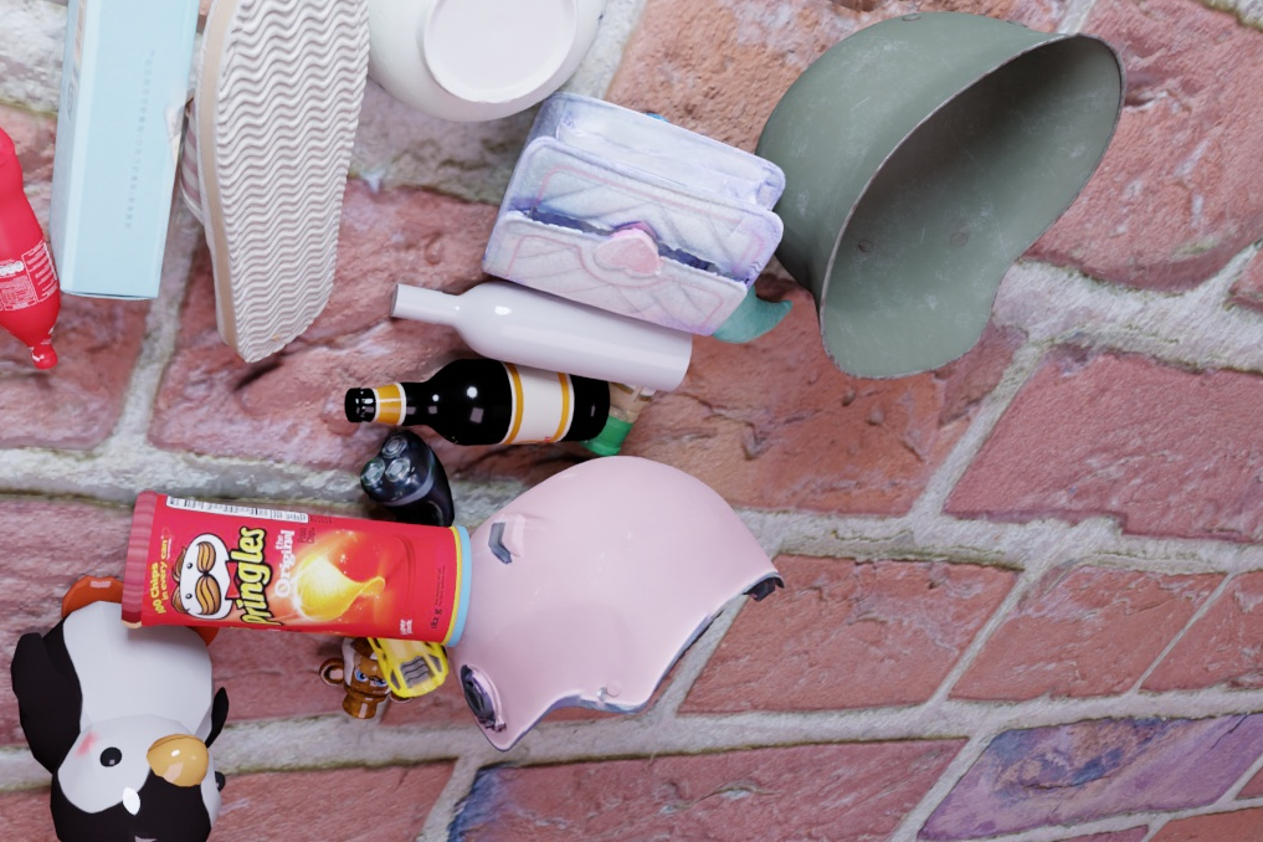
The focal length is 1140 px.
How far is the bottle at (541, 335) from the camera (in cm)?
74.8
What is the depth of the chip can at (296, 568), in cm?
74.5
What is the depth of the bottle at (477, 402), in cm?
77.3
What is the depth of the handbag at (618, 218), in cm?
69.0
